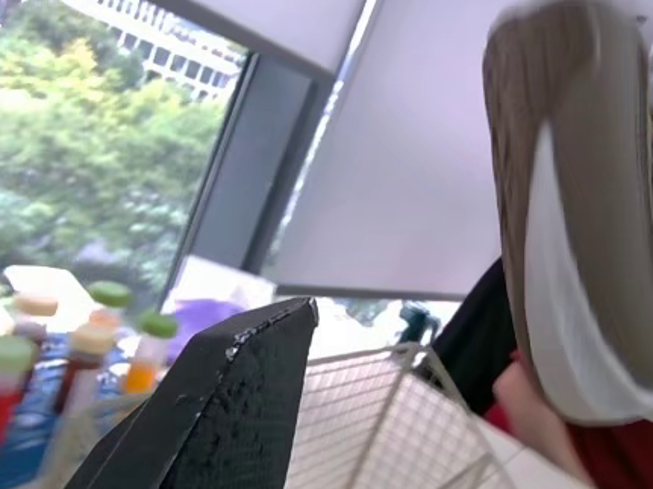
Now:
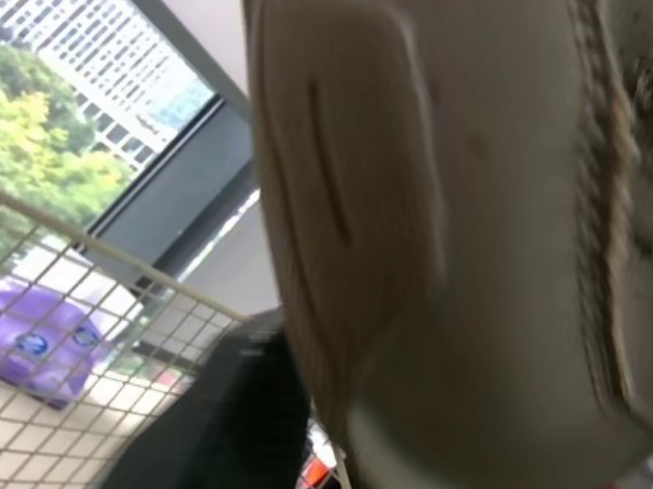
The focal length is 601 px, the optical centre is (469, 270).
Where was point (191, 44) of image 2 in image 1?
[215, 14]
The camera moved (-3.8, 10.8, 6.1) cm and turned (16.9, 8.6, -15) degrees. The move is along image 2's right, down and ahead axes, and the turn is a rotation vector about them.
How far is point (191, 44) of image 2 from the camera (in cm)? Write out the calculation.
In image 1: (215, 14)
Lens distortion: small
Corrected for the turn = (215, 14) rotated by (-16.9, -8.6, 15) degrees = (184, 128)
Disparity in y = 128 − 44 = 84 px
Pixels from centre = 128 − 270 = -142 px
Depth = (focal length × move down − pixels from centre × move ahead) / disparity = (601 × 10.8 − (-142) × 6.1) / 84 = (6490.8 − (-866.2)) / 84 = 7357 / 84 = 87.6 cm
